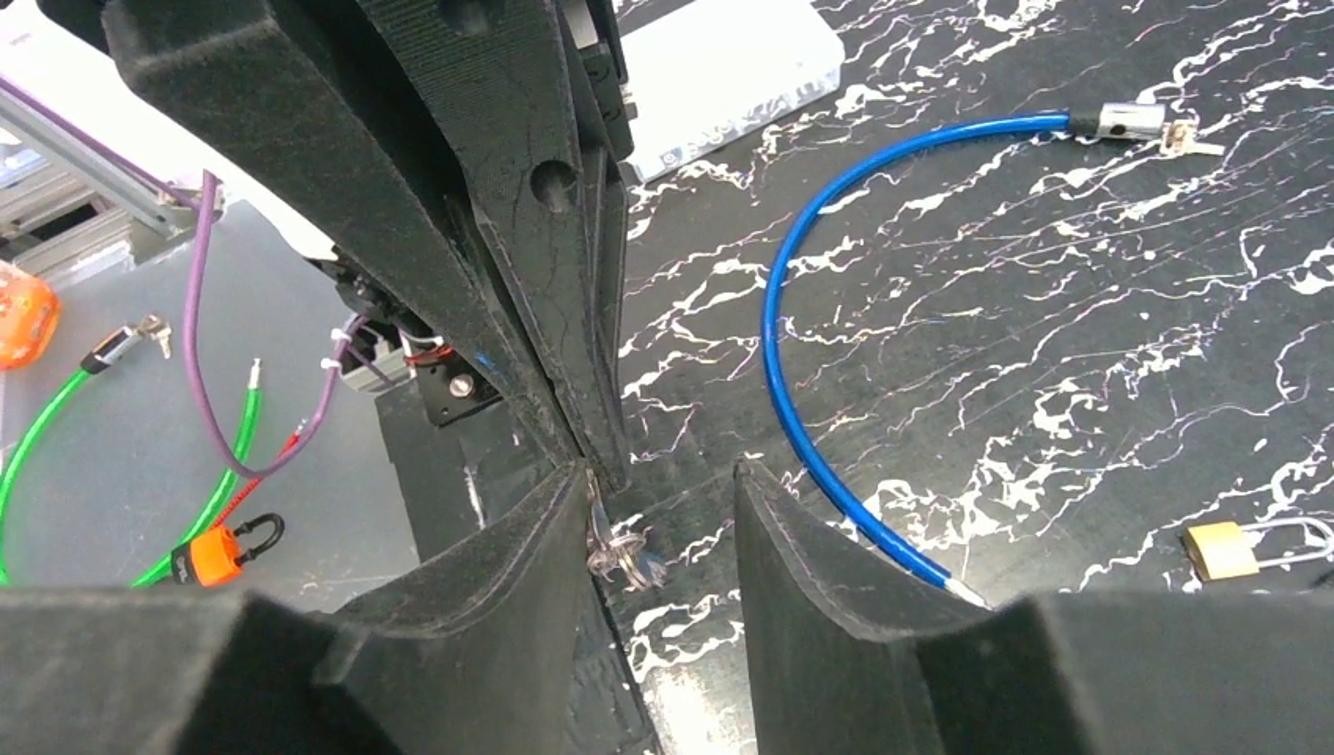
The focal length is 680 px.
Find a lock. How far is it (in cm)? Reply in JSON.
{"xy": [210, 559], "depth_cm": 52.3}
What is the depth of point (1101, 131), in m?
0.505
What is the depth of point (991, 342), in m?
0.474
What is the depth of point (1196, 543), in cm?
38.8
